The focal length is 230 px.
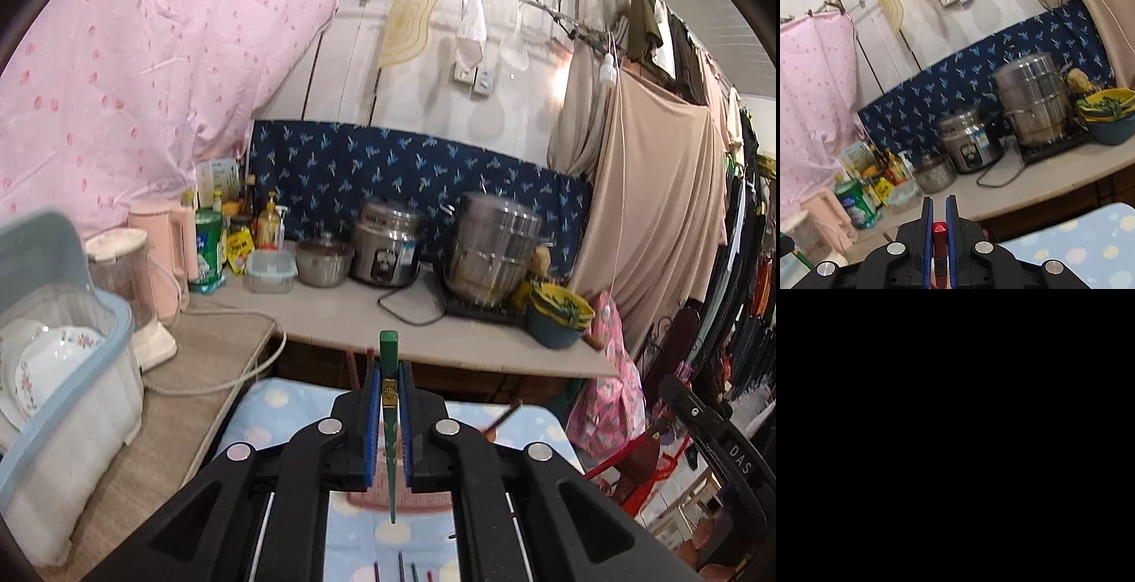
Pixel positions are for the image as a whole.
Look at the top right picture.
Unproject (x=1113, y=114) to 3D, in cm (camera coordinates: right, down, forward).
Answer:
(49.4, -9.8, 58.9)

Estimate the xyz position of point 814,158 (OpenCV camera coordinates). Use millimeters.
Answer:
(-666, 64, 912)

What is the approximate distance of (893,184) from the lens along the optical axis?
114.0cm

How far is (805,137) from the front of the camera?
0.89m

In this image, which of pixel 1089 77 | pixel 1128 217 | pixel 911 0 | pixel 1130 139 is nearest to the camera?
pixel 1128 217

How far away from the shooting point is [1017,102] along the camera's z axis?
0.78 m

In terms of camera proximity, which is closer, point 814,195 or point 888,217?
point 814,195

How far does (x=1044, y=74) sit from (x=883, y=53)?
986 mm

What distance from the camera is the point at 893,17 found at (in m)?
0.97

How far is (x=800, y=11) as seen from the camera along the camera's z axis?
1.05m

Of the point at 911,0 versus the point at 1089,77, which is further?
the point at 911,0

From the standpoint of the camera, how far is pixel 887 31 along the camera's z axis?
121.9cm

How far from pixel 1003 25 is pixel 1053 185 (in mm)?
914

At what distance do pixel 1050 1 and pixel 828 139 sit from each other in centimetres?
141.3

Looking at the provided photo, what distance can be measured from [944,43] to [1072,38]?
702mm

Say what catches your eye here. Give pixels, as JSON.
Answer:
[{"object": "red chopstick", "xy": [939, 272]}]

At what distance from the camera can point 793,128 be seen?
82.9cm

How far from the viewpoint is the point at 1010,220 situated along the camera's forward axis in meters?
0.78
